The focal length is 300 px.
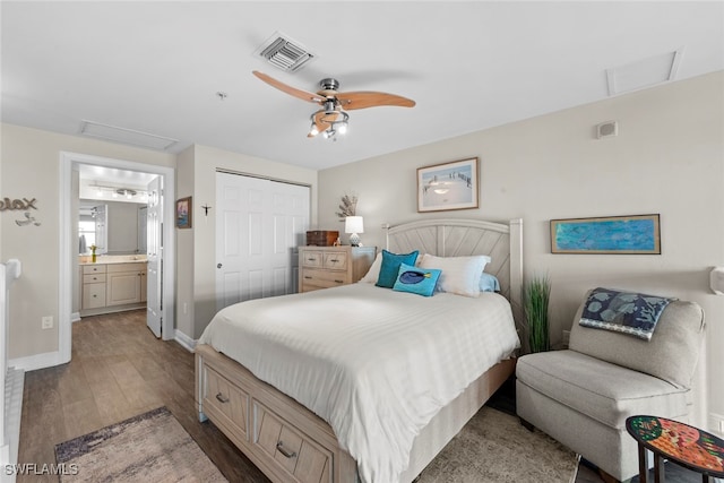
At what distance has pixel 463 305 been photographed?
7.32ft

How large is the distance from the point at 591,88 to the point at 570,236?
116 centimetres

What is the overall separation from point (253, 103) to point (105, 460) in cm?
263

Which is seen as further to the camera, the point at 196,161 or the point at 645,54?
the point at 196,161

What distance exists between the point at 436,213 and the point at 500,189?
745 mm

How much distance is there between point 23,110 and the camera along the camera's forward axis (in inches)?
103

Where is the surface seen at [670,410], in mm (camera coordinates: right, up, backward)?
(1722, -941, -1680)

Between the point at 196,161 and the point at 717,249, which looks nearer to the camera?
the point at 717,249

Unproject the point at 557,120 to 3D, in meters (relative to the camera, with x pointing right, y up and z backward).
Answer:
(1.74, 1.08, -2.68)

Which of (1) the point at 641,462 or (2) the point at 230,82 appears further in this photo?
(2) the point at 230,82

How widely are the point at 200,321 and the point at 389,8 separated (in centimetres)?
360

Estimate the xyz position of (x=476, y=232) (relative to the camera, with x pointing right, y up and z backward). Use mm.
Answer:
(1207, 95, -3160)

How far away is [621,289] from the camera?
235 centimetres

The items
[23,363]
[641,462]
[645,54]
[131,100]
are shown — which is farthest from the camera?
[23,363]

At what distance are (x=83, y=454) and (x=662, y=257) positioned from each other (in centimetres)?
410

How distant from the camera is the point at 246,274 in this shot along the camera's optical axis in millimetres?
4059

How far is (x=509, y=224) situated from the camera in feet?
9.57

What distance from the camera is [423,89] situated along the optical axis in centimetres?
230

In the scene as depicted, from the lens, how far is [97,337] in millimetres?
3988

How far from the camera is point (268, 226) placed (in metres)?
4.34

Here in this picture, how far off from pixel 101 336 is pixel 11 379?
144 cm

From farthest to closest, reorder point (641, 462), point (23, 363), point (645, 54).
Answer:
point (23, 363)
point (645, 54)
point (641, 462)

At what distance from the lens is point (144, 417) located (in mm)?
2203
